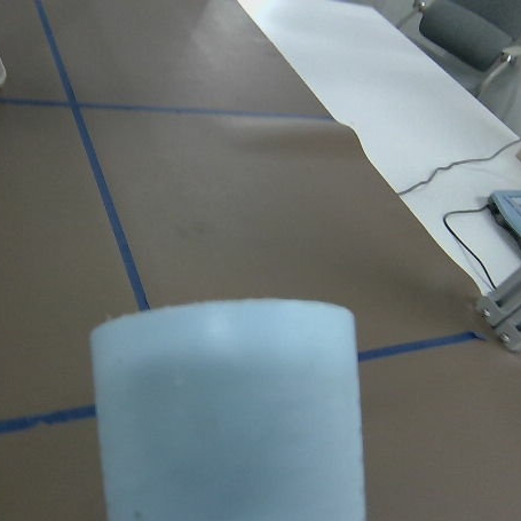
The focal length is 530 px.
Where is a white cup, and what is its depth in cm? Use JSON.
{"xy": [229, 403], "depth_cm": 9.8}
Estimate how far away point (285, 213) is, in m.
0.611
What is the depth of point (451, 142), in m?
1.113
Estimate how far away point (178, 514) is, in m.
0.101
